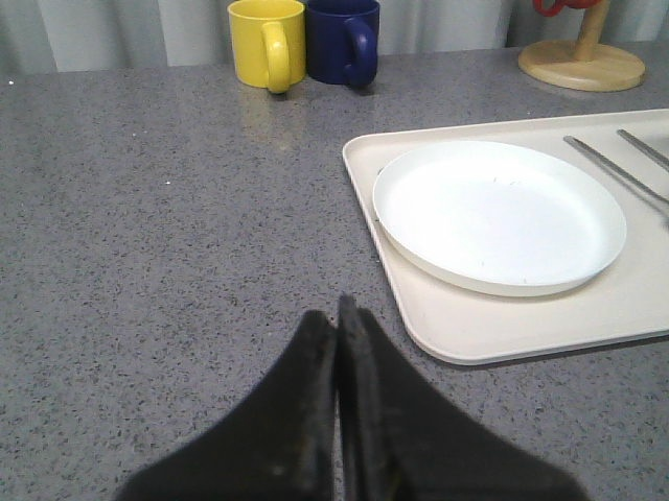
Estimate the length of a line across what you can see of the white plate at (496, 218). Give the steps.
Actual span: about 18.1 cm
Edges: (373, 194), (623, 244)
Apparent span = sqrt((623 - 373)^2 + (244 - 194)^2) = 255 px
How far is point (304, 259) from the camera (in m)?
0.37
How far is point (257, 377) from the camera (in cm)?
29.2
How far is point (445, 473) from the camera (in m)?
0.06
